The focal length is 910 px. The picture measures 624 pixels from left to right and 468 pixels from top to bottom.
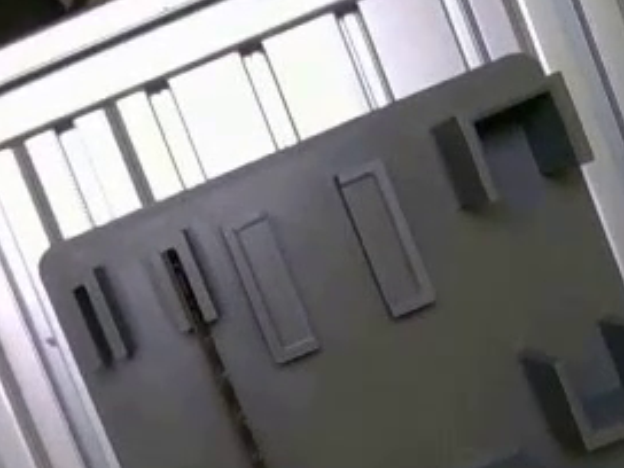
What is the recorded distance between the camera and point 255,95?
1.190ft

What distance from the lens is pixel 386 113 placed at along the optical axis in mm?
359

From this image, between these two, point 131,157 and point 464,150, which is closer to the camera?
point 464,150

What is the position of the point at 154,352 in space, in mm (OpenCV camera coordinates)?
(-61, 46, 347)

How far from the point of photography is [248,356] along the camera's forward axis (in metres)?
0.35

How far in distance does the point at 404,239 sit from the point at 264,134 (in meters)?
0.07

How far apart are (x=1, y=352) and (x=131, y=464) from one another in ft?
0.23

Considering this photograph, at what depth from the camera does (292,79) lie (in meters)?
0.36

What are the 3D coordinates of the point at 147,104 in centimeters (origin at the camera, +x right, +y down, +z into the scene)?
(-6.5, -5.1, 35.8)

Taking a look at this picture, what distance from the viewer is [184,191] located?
1.151 feet

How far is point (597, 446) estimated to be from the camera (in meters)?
0.33

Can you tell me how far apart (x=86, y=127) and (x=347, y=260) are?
11.5 cm

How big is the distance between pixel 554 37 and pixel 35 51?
0.658 feet

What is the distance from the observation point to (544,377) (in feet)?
1.13

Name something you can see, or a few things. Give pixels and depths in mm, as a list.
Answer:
- grey tray (411, 432): 356 mm

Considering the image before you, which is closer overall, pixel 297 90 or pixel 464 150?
pixel 464 150

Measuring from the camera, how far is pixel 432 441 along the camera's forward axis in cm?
35.7
